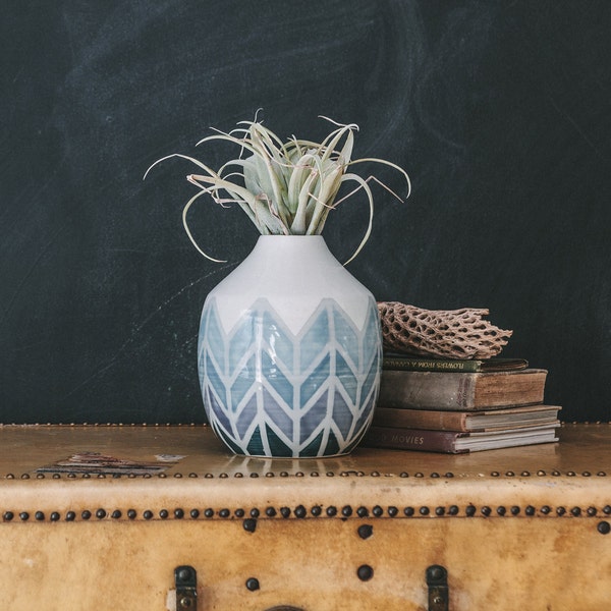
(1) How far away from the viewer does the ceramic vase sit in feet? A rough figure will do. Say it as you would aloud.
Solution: five feet
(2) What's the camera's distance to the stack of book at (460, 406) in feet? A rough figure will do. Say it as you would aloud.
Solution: five feet
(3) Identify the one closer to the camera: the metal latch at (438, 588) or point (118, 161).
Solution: the metal latch at (438, 588)
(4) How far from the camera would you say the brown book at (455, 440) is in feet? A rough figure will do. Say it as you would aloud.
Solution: five feet
